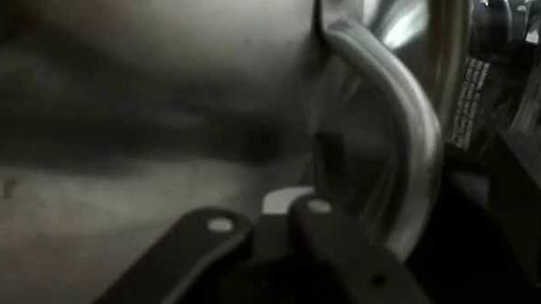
**Range to the point at 55,250?
A: 15.1 centimetres
B: 7.7 centimetres
C: 3.9 centimetres**
A: 15.1 centimetres

**Of the two, the point at 514,30 and the point at 515,170, which is closest to the camera?
A: the point at 515,170
B: the point at 514,30**
A: the point at 515,170

**How long would a straight line from the point at 515,170 to the point at 15,124 be?
A: 5.5 centimetres
B: 21.5 centimetres
C: 10.9 centimetres**
C: 10.9 centimetres

**Report the depth value at the point at 446,50.
A: 12.3 centimetres
B: 21.5 centimetres**
B: 21.5 centimetres

**What's the z-distance of the point at 217,156 from the camera?
A: 10.2 centimetres
B: 17.0 centimetres**
B: 17.0 centimetres

**Camera-to-point at 164,237 range?
A: 21.1 centimetres
B: 11.8 centimetres
C: 68.3 centimetres
D: 38.0 centimetres**
B: 11.8 centimetres

